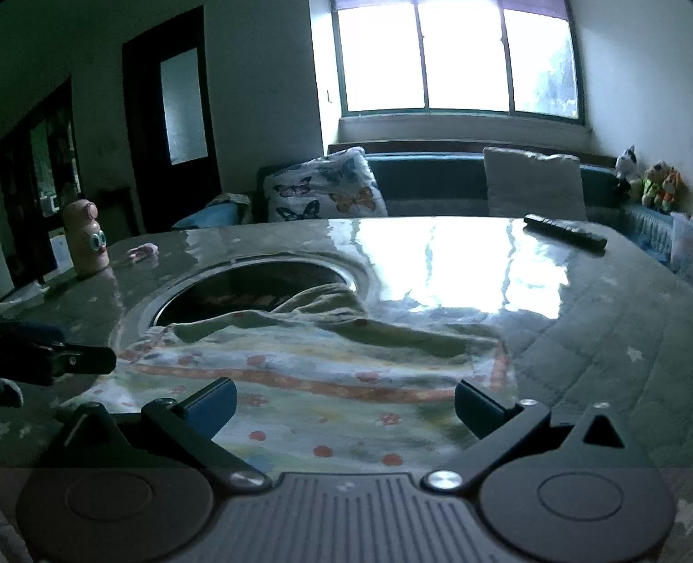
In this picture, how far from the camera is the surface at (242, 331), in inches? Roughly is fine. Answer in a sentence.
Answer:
The camera sees the surface at (242, 331) at a depth of 11 in.
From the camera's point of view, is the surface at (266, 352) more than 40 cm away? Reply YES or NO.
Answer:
NO
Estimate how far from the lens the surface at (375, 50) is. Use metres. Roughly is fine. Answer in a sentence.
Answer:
The distance from the camera to the surface at (375, 50) is 2.32 m.
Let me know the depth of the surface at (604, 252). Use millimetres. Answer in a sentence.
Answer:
The surface at (604, 252) is at a depth of 424 mm.
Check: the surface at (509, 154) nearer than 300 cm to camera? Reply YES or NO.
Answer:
YES
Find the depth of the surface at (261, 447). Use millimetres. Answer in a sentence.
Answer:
From where the picture was taken, the surface at (261, 447) is about 155 mm away.
